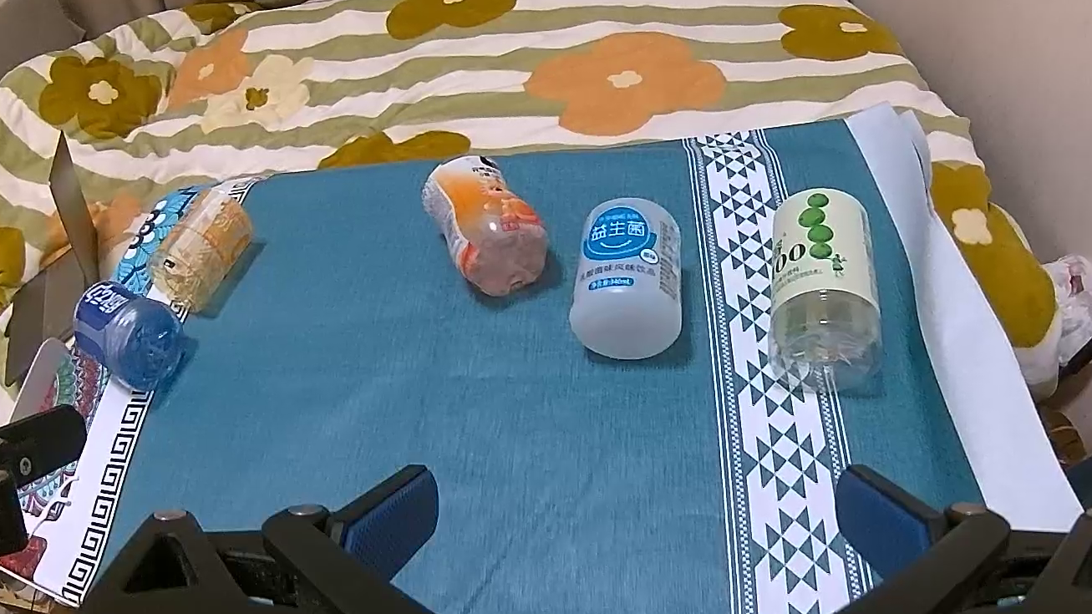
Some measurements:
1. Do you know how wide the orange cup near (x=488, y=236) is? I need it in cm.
5.5
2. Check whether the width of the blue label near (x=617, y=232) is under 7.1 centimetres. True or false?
true
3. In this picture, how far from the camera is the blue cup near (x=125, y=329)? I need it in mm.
318
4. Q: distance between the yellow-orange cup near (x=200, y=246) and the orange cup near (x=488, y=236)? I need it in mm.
234
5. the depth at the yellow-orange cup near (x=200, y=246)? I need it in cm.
37.5
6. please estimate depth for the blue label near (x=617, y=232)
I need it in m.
0.341
